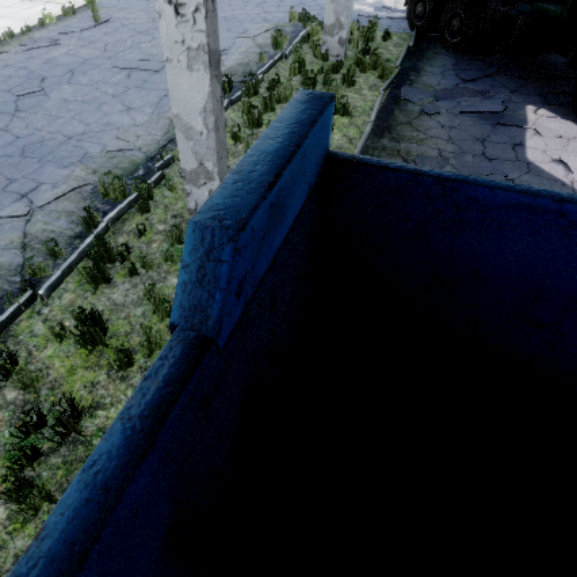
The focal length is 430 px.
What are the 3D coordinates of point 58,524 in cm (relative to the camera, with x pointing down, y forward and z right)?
(58, 105, -57)

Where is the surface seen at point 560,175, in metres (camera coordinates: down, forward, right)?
(-1.89, 7.55, 4.38)

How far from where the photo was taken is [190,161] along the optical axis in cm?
579

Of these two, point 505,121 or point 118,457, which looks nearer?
point 118,457

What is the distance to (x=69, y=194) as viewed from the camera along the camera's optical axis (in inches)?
268

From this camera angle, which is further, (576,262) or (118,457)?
(576,262)

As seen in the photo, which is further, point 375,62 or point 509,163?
point 375,62

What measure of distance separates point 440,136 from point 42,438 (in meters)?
8.04

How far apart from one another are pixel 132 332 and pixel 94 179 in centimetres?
356

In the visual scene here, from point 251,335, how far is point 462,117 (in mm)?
8757

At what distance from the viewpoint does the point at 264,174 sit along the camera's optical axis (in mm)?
1559

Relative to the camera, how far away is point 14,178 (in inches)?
279

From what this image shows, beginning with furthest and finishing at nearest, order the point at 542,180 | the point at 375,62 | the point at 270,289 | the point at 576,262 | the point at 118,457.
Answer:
1. the point at 375,62
2. the point at 542,180
3. the point at 576,262
4. the point at 270,289
5. the point at 118,457

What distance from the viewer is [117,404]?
4.42 meters

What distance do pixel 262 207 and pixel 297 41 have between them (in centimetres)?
1209

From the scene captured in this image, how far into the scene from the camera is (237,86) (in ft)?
32.3

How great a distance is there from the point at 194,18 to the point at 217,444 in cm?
448

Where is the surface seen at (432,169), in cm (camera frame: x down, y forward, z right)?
(-57, 213, 68)

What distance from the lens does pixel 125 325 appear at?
16.7 ft

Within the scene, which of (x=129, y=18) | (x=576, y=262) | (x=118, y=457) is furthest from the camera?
(x=129, y=18)

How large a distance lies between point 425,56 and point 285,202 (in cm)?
1156

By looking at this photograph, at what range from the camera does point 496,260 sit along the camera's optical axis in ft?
7.59

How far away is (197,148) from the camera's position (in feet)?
18.3
